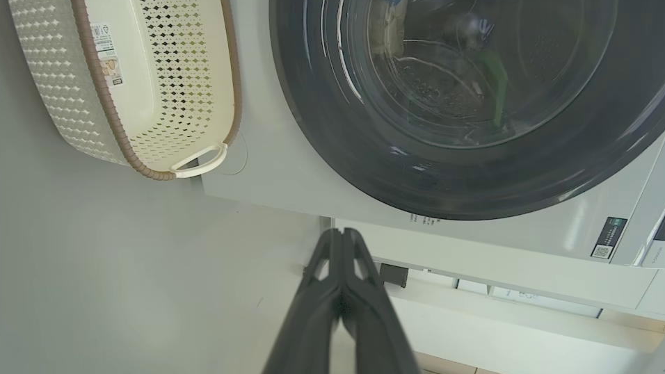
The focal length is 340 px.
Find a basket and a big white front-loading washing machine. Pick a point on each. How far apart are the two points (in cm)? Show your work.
Basket: at (122, 14), depth ≈ 47.1 cm
Big white front-loading washing machine: at (515, 96), depth ≈ 43.8 cm
Offset in the image plane ≈ 55.7 cm
Depth offset = 47.1 - 43.8 = 3.3 cm
Distance = √(offset in the image plane² + depth offset²) = √(55.7² + 3.3²) = 55.8 cm
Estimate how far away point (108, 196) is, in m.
0.485
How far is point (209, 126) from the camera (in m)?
0.525
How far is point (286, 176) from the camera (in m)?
0.578
